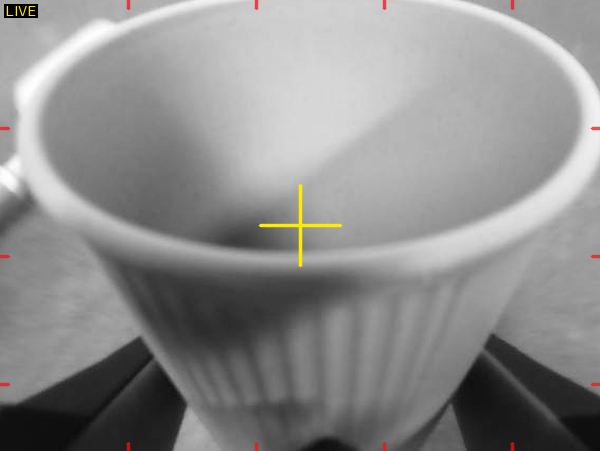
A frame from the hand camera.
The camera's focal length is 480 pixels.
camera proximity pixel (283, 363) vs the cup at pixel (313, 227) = pixel (283, 363)
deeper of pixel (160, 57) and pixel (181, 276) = pixel (160, 57)
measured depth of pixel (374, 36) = 10cm
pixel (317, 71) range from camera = 11cm
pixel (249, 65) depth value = 11cm
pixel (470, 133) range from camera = 10cm
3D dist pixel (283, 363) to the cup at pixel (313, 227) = 7cm
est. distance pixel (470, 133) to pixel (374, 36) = 3cm
